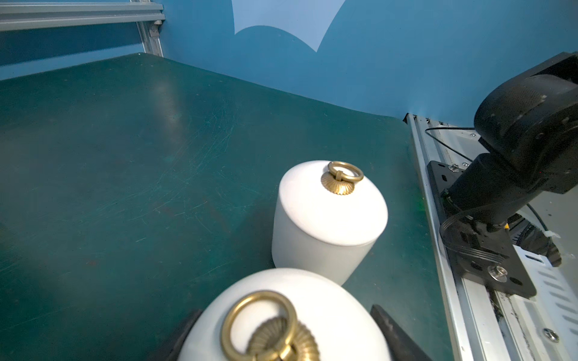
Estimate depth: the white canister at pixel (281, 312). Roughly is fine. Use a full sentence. The image puts the white canister at pixel (281, 312) at a depth of 70mm.
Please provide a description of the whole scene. A dark green work surface is bordered by metal rails and stands before a blue backdrop with a paler shape on it. A white cylindrical object topped with a brass-coloured ring rests on the surface, and a similar white top with a ring appears at the bottom edge between dark gripper parts. Black mechanical equipment with cables is mounted along the right side.
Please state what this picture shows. The picture shows two white objects with brass-coloured rings on top, one in the near foreground and one standing on a dark green surface, with black mechanical equipment to the right.
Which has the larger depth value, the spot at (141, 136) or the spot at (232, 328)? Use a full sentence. Of the two, the spot at (141, 136) and the spot at (232, 328), the farther is the spot at (141, 136).
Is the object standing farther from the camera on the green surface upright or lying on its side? It is upright.
